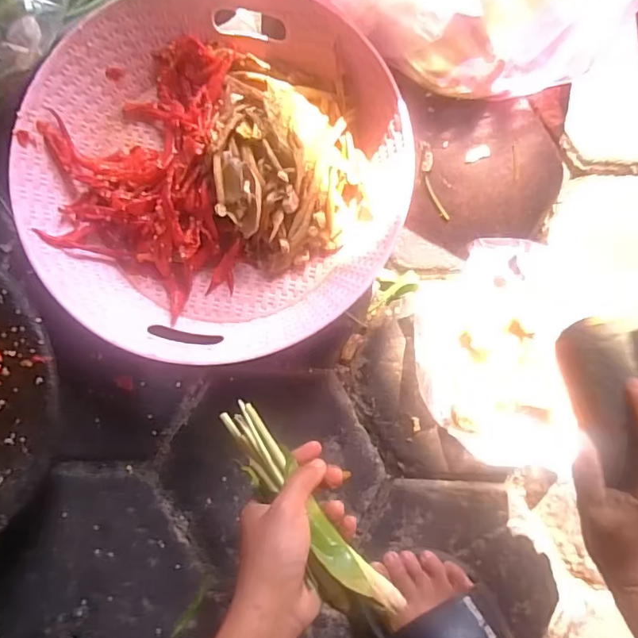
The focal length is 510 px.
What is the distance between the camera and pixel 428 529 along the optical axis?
0.469 meters

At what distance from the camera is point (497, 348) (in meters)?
0.466

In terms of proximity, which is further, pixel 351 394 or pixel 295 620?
pixel 351 394

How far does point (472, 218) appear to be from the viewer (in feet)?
1.630

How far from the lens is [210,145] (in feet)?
1.533

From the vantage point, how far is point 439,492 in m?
0.475

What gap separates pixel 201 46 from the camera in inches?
19.85

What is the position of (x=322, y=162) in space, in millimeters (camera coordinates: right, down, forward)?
(5, -142, 482)

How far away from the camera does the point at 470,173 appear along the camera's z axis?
49.9 cm

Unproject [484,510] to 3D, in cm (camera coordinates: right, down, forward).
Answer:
(16.1, 18.7, 47.0)

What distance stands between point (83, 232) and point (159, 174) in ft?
0.294

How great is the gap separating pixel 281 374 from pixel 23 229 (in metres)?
0.255

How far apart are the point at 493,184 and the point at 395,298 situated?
145mm

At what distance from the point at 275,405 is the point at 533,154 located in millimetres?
346

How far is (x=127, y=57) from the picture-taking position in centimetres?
50.8

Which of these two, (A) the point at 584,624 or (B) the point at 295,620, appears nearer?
(B) the point at 295,620

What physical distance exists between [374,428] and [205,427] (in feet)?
0.546

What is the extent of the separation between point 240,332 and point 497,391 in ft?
0.812

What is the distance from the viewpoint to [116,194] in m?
0.493

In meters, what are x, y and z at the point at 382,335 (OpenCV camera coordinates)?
(0.063, 0.017, 0.501)
